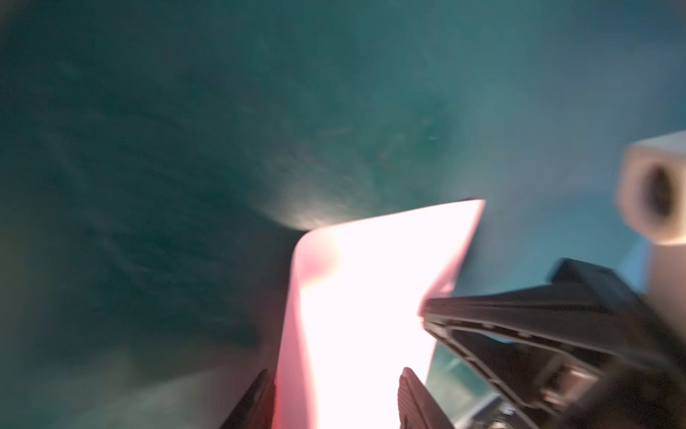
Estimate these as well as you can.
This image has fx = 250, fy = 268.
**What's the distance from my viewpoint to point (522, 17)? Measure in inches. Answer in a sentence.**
The camera is separated from point (522, 17) by 4.2 in.

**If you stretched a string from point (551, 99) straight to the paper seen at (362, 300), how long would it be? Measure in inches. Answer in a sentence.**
A string stretched from point (551, 99) to the paper seen at (362, 300) would measure 5.5 in.

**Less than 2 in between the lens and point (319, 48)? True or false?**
false

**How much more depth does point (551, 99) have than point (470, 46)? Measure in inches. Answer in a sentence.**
With point (470, 46) set to zero depth, point (551, 99) sits at 1.6 in.

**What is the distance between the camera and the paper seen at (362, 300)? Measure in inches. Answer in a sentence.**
The camera sees the paper seen at (362, 300) at a depth of 4.6 in.

